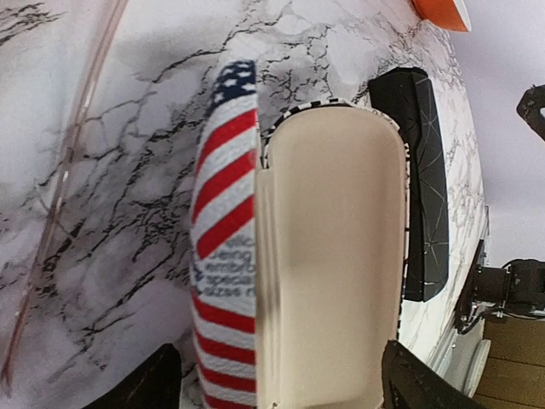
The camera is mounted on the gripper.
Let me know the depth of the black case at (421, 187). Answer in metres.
The depth is 0.169 m.
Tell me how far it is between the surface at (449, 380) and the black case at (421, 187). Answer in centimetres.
approx 46.4 cm
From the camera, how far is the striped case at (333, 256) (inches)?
The camera is 4.5 in from the striped case at (333, 256).
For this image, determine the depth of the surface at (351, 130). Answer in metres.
It's about 0.110 m away.
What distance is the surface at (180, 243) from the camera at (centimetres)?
It's about 10.0 cm away.
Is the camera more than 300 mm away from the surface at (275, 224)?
no
